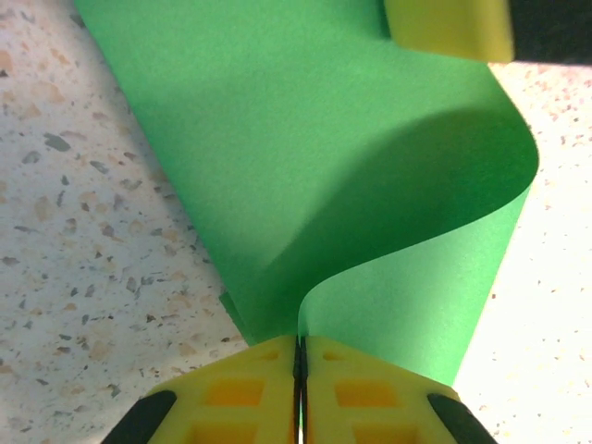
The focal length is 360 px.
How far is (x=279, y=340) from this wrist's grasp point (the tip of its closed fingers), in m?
0.012

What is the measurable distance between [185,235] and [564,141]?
133 millimetres

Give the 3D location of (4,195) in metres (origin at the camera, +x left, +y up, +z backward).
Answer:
(0.062, 0.006, -0.076)

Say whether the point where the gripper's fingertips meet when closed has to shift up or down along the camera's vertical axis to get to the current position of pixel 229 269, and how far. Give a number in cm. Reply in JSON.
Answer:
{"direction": "up", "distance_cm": 2.2}

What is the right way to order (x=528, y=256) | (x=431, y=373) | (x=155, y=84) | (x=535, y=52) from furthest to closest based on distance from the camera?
(x=528, y=256), (x=431, y=373), (x=155, y=84), (x=535, y=52)

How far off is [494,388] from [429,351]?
0.056 metres

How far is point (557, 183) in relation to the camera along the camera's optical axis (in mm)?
129

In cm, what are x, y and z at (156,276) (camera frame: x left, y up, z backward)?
(3.5, -1.4, -8.9)

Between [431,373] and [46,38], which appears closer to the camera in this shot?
[46,38]

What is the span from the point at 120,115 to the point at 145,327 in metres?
0.052

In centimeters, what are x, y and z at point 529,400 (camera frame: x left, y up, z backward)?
(-9.4, -7.2, -14.3)

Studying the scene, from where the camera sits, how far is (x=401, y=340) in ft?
0.326

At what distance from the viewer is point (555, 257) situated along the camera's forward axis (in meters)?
0.135

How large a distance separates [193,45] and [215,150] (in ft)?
0.078

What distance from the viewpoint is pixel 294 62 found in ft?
0.298

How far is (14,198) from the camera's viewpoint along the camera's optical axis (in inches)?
3.03

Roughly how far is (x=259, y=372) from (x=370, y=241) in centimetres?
5.1

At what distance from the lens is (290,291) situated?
99 millimetres

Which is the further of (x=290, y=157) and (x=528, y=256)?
(x=528, y=256)

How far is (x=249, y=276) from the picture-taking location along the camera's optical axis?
95 mm

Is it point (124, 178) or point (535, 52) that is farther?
point (124, 178)

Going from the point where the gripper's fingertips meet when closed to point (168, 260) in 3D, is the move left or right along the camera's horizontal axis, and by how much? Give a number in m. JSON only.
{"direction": "left", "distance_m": 0.033}

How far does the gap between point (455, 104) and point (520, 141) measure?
0.98 inches

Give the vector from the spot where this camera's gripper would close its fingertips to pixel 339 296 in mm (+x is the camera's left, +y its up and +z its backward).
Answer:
(-10, 14, -3)

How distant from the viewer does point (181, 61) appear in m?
0.082

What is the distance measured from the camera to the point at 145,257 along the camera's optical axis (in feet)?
0.287

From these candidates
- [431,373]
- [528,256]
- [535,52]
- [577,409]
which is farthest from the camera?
[577,409]
